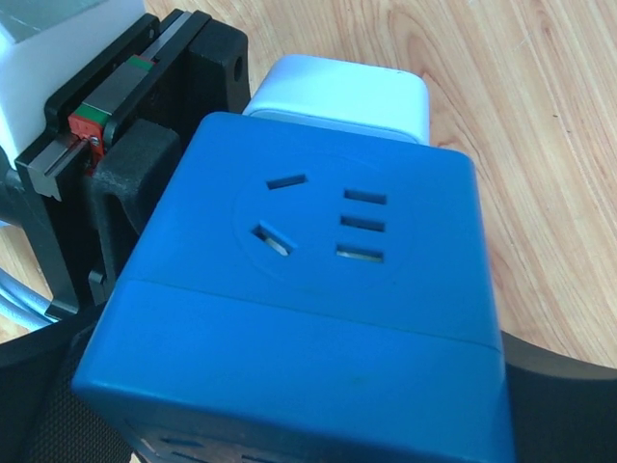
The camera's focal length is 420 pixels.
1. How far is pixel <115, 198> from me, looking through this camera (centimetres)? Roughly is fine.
9
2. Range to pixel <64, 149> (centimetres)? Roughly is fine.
9
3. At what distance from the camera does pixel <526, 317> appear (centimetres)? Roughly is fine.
24
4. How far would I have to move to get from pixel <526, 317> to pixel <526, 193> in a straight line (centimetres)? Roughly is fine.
7
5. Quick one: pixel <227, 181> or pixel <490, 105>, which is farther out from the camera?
pixel <490, 105>
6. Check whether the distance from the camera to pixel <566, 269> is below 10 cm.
No
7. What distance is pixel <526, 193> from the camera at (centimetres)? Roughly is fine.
23
